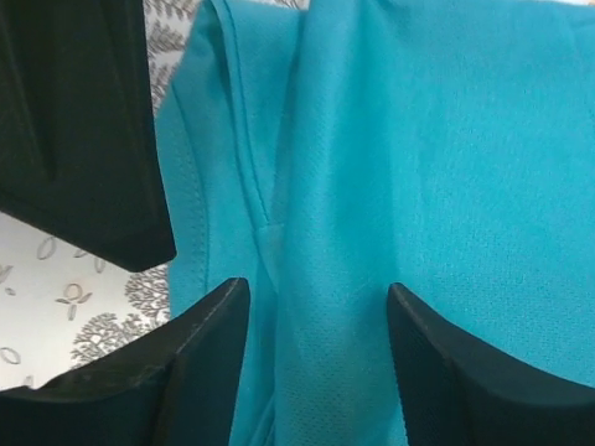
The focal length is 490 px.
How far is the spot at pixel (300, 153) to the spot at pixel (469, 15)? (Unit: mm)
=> 84mm
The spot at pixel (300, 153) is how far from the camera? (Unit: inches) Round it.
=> 6in
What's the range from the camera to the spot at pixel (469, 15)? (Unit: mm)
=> 176mm
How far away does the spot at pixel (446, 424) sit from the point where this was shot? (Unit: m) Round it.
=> 0.08m
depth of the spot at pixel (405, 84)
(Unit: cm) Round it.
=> 17cm
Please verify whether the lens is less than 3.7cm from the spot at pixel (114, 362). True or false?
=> False
